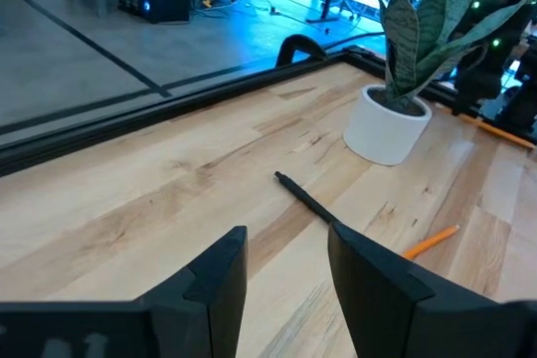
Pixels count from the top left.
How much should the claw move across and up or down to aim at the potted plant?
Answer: right by 188 millimetres, up by 74 millimetres
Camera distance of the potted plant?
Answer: 374 millimetres
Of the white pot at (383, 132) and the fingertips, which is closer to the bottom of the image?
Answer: the fingertips
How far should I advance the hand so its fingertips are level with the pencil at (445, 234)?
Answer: 219 millimetres
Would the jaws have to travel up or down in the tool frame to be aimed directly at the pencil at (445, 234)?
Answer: down
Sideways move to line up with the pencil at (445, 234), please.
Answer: right by 198 millimetres
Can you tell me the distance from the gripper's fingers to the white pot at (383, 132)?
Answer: 354 millimetres
